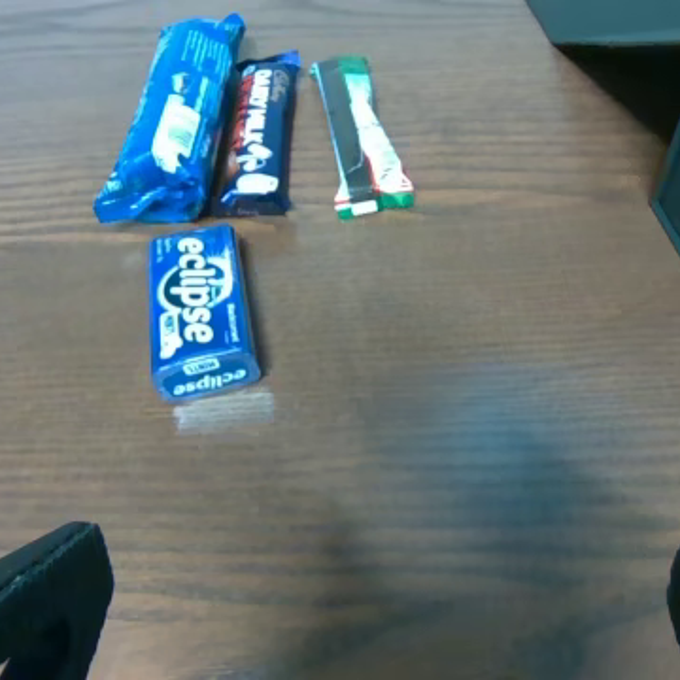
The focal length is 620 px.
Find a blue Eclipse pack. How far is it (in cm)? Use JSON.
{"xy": [204, 357], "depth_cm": 23.4}
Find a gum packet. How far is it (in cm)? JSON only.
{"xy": [373, 182], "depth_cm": 30.5}
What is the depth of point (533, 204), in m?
0.308
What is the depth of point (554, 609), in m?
0.194
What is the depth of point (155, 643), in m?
0.194
